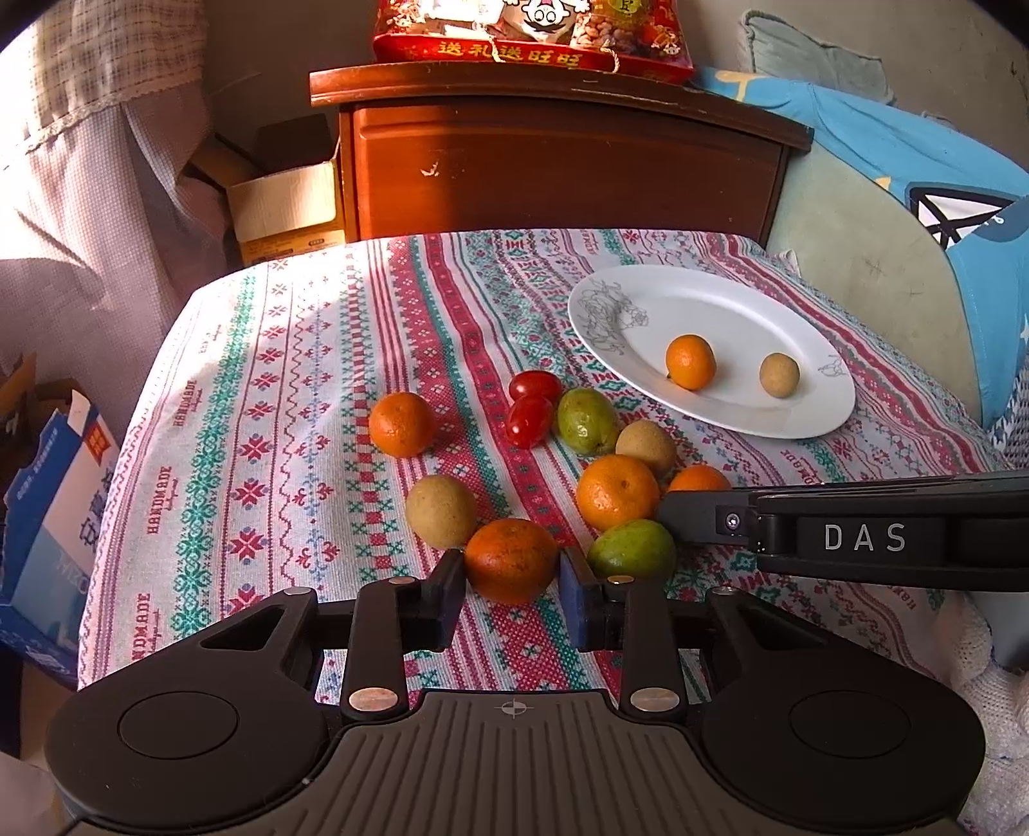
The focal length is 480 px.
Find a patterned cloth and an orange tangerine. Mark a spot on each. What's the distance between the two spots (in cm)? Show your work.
Patterned cloth: pixel (289, 399), depth ~ 23.8 cm
Orange tangerine: pixel (510, 561), depth ~ 13.8 cm
Offset across the image ~ 13.4 cm
Depth offset = 23.8 - 13.8 = 10.0 cm
Distance = sqrt(offset across the image**2 + depth offset**2) = sqrt(13.4**2 + 10.0**2) = 16.7 cm
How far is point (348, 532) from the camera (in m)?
0.180
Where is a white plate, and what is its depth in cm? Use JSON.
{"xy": [803, 411], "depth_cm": 24.7}
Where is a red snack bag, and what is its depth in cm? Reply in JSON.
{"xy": [533, 32], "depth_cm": 41.4}
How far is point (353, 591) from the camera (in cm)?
16.0
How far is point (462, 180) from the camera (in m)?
0.361
